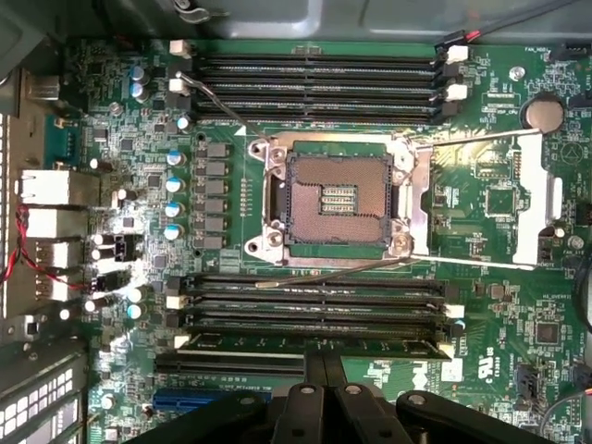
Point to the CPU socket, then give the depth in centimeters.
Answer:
(338, 198), 20.6 centimeters

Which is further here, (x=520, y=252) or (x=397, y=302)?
(x=397, y=302)

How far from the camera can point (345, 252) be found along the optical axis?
0.21 metres

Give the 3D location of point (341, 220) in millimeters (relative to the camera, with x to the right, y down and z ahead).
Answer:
(26, -3, 205)

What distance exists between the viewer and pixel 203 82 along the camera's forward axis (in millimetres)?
205

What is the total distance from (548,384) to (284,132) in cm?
20.7

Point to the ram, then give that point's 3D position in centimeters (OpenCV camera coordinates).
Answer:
[232,348], at (-3.2, 6.1, 18.3)

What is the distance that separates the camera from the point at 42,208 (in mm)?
184

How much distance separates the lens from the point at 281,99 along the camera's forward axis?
0.667 feet

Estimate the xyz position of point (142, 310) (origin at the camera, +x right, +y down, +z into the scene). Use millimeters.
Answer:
(-87, 48, 206)

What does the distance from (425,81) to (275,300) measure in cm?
14.9

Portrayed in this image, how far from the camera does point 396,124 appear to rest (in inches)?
8.11

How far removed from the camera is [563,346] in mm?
204

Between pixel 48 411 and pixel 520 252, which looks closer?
pixel 520 252

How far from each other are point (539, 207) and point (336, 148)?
10.4cm

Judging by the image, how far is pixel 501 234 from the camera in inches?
8.07

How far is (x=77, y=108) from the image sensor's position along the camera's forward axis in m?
0.20
